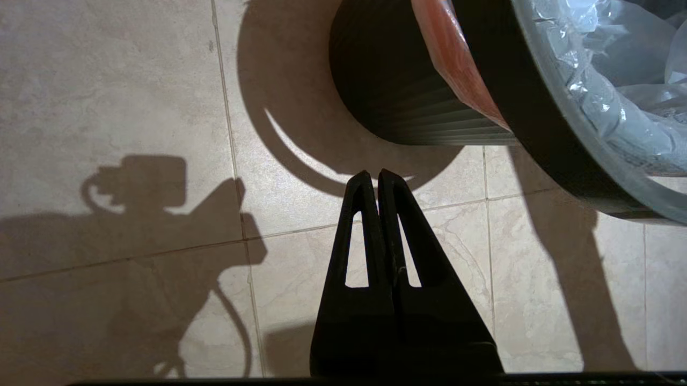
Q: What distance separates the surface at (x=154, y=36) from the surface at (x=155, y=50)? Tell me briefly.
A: roughly 13 mm
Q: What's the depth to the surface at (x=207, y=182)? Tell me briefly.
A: Roughly 344 mm from the viewpoint.
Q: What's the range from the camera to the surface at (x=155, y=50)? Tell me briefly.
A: Estimated at 322 mm.
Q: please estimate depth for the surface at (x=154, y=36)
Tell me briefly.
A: 322 mm from the camera.
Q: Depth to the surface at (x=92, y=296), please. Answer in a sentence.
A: The camera is 322 mm from the surface at (x=92, y=296).
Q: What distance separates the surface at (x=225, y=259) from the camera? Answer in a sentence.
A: It's roughly 355 mm from the lens.
